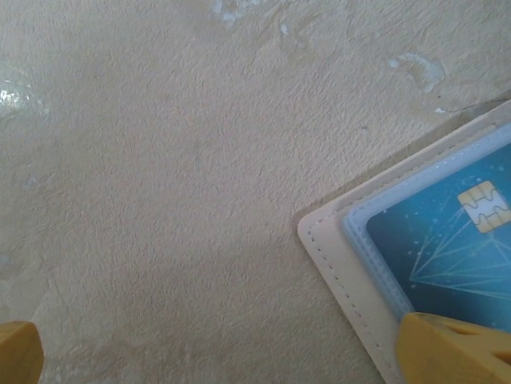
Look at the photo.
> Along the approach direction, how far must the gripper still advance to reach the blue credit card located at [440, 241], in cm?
1.0 cm in the pointing direction.
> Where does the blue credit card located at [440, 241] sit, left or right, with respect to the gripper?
Right for the blue credit card located at [440, 241].
